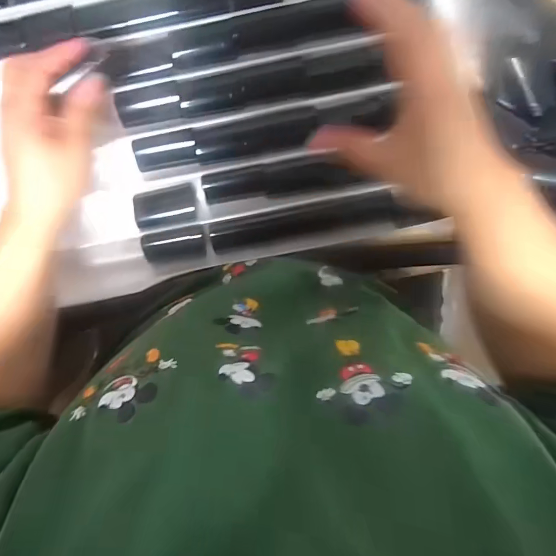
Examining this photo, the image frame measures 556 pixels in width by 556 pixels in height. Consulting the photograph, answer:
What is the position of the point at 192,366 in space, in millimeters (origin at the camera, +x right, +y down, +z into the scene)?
(-52, 49, 237)

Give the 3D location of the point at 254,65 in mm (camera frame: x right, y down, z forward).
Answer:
(-23, -195, 339)

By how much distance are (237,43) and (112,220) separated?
20.3 centimetres

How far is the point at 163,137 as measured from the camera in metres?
0.346

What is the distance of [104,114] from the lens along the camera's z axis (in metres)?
0.339

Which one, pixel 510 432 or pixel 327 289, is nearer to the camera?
pixel 510 432

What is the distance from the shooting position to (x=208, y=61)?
0.333 meters

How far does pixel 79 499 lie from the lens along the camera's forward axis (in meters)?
0.180

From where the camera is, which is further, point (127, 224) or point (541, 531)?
point (127, 224)

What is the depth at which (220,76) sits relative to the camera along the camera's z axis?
1.103ft

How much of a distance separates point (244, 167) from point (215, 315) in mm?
148

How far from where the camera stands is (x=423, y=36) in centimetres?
22.2

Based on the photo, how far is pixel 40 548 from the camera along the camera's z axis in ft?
0.543

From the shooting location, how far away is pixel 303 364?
25.1 cm

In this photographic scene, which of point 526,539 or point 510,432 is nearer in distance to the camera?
point 526,539

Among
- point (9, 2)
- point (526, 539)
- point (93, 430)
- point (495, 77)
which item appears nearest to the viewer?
point (526, 539)

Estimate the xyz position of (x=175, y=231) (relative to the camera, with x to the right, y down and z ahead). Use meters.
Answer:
(-0.101, -0.047, 0.371)

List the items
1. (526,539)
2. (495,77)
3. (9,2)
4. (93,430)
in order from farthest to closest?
(495,77) > (9,2) > (93,430) > (526,539)

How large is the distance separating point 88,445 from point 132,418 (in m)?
0.023

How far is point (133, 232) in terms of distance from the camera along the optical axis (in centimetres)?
36.7

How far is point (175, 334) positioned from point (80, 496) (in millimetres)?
104

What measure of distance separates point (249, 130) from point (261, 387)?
0.232m

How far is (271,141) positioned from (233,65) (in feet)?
0.253
